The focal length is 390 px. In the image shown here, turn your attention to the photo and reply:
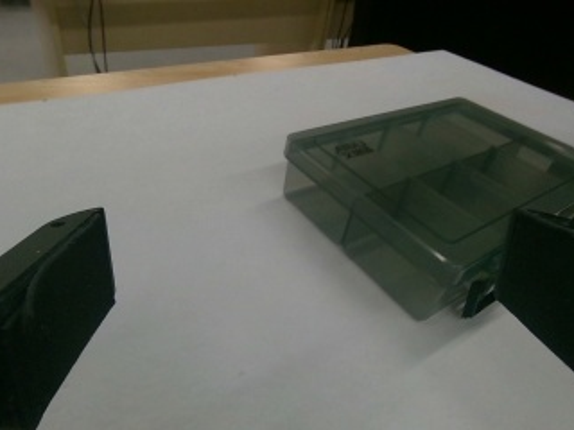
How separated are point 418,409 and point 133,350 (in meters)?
0.13

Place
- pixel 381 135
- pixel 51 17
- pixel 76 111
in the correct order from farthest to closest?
pixel 51 17 → pixel 76 111 → pixel 381 135

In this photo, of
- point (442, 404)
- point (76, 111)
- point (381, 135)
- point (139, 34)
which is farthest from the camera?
point (139, 34)

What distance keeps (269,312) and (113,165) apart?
6.49 inches

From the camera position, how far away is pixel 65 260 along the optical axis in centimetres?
6.9

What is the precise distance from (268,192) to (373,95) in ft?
0.80

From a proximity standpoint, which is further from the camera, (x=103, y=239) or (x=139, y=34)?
(x=139, y=34)

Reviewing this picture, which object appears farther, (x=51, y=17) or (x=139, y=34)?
(x=139, y=34)

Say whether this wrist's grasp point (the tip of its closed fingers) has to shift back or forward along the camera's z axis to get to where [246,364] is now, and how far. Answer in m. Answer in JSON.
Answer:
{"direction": "forward", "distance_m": 0.064}

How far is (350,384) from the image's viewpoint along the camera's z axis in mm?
177

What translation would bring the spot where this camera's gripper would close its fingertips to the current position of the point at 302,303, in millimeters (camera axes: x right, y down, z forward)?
(5, 45, 96)

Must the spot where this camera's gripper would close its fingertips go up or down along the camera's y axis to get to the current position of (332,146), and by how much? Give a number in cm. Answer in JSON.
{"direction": "up", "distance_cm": 4.9}

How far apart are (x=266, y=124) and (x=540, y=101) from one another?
382mm

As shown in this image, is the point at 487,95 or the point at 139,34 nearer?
the point at 487,95

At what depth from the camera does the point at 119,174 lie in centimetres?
26.9

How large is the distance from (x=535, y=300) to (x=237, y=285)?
0.482 ft

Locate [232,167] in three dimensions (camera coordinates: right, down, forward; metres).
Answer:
(-0.042, -0.036, 0.297)

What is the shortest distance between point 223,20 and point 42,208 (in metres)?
1.55

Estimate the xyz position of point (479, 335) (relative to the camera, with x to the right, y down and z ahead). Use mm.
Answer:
(101, 63, 210)

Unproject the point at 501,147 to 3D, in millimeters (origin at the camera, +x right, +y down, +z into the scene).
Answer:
(157, -49, 295)

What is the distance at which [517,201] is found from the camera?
0.24m

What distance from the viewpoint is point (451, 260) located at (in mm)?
186

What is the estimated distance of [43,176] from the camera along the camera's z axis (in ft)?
0.84

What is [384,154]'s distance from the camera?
0.26 meters

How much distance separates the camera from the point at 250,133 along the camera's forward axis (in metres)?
0.34

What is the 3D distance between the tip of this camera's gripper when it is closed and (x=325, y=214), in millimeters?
135

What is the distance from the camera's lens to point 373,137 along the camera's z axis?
29.1cm
